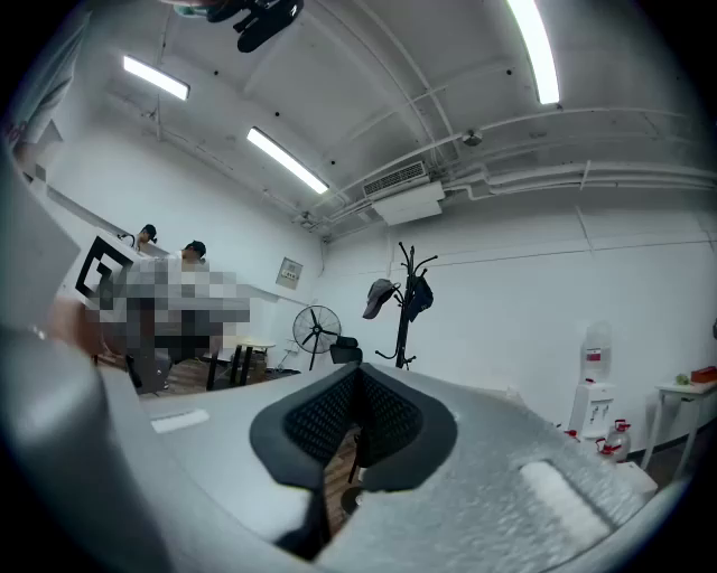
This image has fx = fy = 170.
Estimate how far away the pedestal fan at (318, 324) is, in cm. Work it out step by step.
Actual size ≈ 74.5 cm
Endpoints: (300, 346), (331, 311)
Size in pixels = sqrt((331 - 300)^2 + (346 - 311)^2) = 47 px
Depth = focal length * actual size / size in pixels = 170 * 74.5 / 47 = 269.5 cm
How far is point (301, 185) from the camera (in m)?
2.58
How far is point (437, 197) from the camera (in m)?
1.83
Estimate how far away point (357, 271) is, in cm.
292.3
